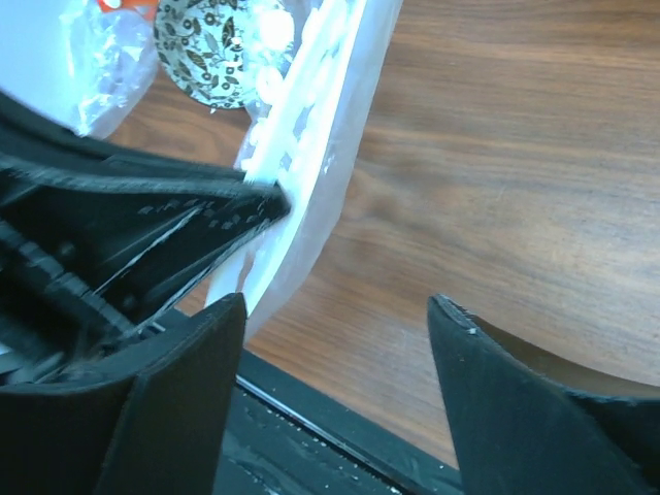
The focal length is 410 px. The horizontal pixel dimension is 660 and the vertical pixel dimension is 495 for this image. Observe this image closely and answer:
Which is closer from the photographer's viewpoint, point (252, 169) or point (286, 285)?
point (252, 169)

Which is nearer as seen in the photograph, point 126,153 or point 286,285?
point 126,153

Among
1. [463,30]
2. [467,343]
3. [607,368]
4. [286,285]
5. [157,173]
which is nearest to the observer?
[467,343]

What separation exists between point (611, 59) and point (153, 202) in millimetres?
307

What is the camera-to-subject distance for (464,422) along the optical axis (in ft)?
0.355

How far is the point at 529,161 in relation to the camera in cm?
29.2

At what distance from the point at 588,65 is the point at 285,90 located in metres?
0.244

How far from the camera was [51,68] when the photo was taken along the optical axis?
0.520m

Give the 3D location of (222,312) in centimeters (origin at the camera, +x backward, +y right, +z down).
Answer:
(-12.4, -3.6, 1.8)

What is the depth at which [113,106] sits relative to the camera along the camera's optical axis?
18.83 inches

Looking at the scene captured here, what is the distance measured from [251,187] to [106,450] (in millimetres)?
111

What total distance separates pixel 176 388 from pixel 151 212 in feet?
0.252

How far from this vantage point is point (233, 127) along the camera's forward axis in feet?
1.390

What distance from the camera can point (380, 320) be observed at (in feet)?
1.086

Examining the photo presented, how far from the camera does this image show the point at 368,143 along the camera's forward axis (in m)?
0.351

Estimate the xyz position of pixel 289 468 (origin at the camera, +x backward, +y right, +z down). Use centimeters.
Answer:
(-35.2, -4.3, 18.8)

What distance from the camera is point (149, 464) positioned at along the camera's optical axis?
7.7 cm
